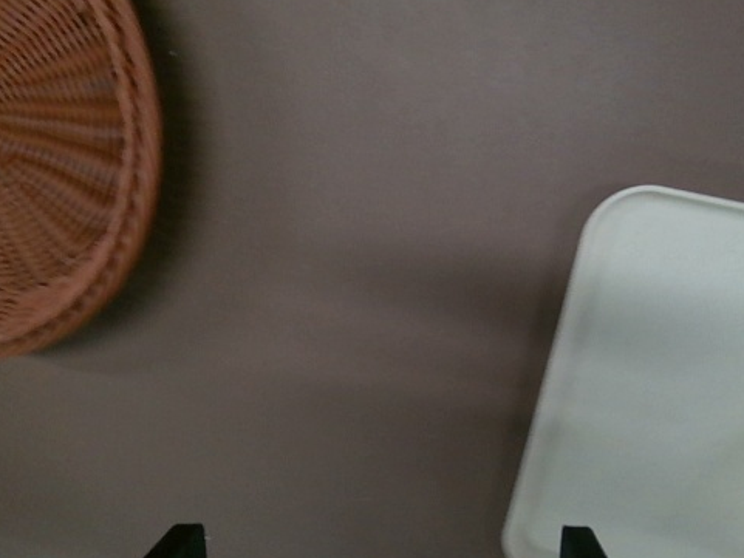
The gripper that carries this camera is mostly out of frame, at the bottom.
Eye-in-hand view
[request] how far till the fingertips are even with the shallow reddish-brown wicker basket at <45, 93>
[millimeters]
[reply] roughly 220 mm
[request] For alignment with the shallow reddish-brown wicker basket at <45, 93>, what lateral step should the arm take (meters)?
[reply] left: 0.215 m
